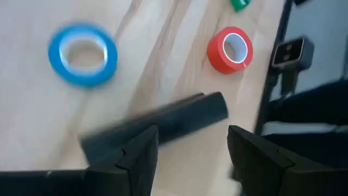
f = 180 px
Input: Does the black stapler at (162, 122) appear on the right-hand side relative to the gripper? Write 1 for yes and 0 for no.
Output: 0
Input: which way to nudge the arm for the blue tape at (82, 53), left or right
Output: Left
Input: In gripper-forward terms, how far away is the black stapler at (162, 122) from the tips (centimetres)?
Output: Approximately 6 centimetres
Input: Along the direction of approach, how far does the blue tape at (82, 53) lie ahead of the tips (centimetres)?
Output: Approximately 10 centimetres
